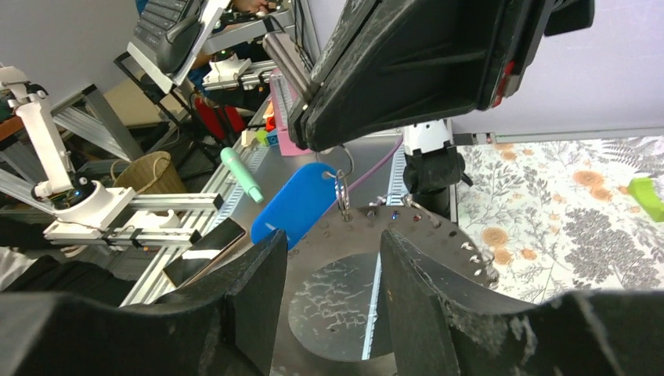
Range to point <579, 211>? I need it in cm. 55.3cm
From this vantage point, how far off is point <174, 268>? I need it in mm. 643mm
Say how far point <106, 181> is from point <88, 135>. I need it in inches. 11.6in
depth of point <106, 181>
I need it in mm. 2142mm
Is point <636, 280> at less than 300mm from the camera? nope
